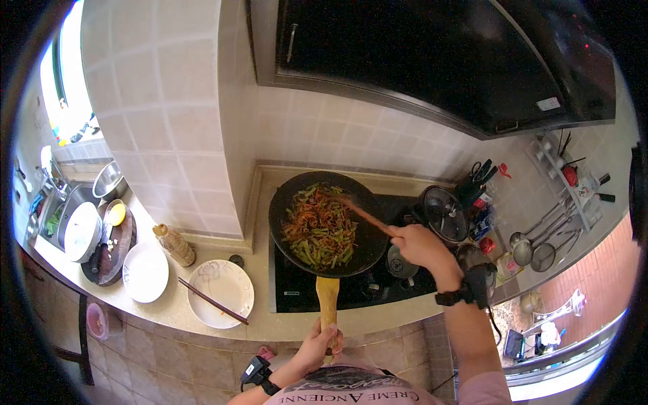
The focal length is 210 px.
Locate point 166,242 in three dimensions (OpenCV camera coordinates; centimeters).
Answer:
(-39.1, 11.1, 37.8)

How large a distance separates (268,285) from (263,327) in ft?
0.41

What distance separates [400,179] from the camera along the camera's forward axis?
87.1 cm

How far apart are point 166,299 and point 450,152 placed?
117.9cm

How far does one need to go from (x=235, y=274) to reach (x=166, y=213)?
0.829ft

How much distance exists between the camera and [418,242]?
32.2cm

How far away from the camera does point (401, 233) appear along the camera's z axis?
1.161ft

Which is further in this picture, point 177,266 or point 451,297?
point 177,266

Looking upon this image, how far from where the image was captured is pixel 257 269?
55.3 cm

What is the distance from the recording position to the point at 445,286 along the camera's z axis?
0.891ft

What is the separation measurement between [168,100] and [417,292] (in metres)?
0.80

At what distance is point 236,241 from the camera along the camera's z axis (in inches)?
20.93

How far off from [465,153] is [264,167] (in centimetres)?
85.5

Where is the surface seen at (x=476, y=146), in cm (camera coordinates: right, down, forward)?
(64.6, -21.4, 72.4)

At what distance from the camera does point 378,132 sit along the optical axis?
2.312ft

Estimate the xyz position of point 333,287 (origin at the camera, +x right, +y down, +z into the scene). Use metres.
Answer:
(0.012, 0.199, 0.419)

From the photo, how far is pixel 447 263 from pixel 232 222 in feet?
1.52

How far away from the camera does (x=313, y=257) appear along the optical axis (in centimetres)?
50.9

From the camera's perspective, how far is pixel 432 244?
1.019 ft
